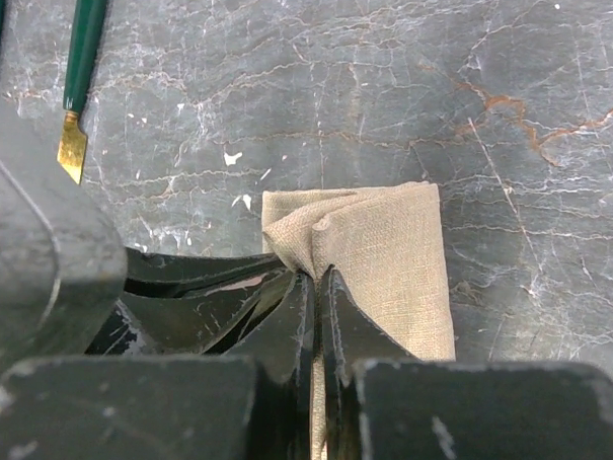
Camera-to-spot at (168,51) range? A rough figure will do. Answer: 25 cm
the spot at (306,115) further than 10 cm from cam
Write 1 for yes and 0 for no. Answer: 1
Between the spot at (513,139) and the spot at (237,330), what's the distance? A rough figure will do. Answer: 14 cm
